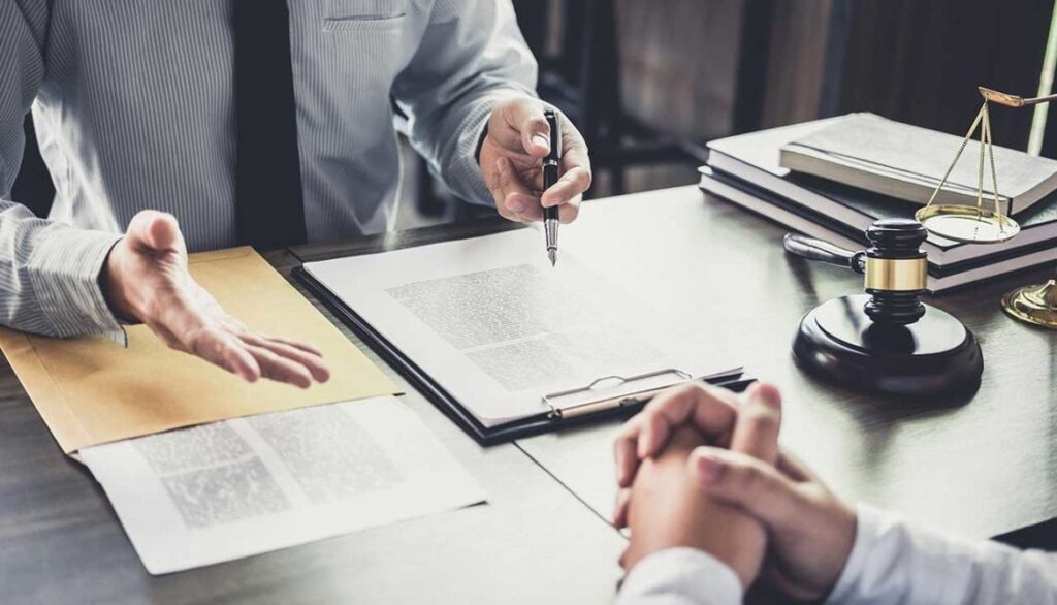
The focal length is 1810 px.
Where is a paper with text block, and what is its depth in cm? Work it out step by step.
Position in the image: (504, 321)
Endpoints: (305, 267), (713, 370)
Apparent size = sqrt((713 - 305)^2 + (370 - 267)^2) = 421 px
True size ≈ 30.6 cm
Depth = focal length * true size / apparent size = 1810 * 30.6 / 421 = 131.6 cm
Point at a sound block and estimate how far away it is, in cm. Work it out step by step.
Position in the image: (888, 351)
Endpoints: (797, 337), (983, 365)
Apparent size = sqrt((983 - 797)^2 + (365 - 337)^2) = 188 px
True size ≈ 13.1 cm
Depth = focal length * true size / apparent size = 1810 * 13.1 / 188 = 126.1 cm
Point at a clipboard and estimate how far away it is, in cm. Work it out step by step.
Position in the image: (561, 403)
Endpoints: (294, 276), (741, 390)
Apparent size = sqrt((741 - 294)^2 + (390 - 276)^2) = 461 px
True size ≈ 30.7 cm
Depth = focal length * true size / apparent size = 1810 * 30.7 / 461 = 120.5 cm
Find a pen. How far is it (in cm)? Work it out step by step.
Position in the image: (549, 183)
Endpoints: (551, 265), (553, 110)
Apparent size = sqrt((553 - 551)^2 + (265 - 110)^2) = 155 px
True size ≈ 12.3 cm
Depth = focal length * true size / apparent size = 1810 * 12.3 / 155 = 143.6 cm
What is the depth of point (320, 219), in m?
1.66
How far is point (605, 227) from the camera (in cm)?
153.9
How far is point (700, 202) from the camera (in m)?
1.60
